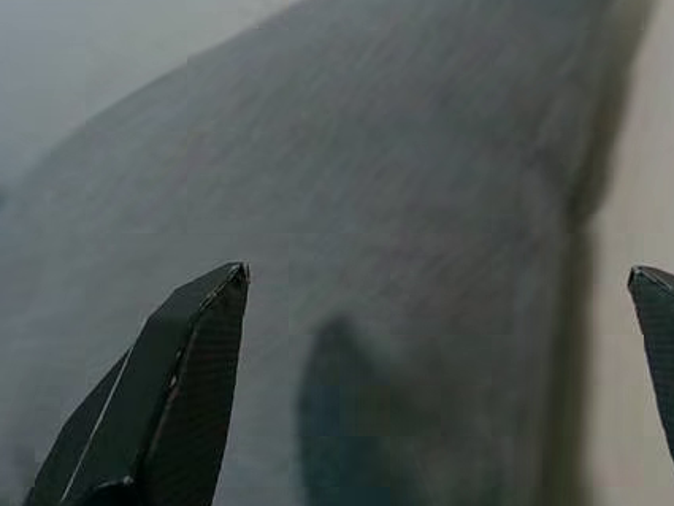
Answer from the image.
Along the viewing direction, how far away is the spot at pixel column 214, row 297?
10 cm
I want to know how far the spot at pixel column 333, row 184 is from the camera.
17 cm
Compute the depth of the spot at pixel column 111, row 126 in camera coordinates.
22 cm
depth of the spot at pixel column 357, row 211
16 cm
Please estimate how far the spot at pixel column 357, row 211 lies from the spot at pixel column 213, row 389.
8 cm
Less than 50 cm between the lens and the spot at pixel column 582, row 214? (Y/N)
Y
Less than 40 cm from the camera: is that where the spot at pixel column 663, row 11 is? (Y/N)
Y
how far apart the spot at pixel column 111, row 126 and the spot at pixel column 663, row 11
20 cm
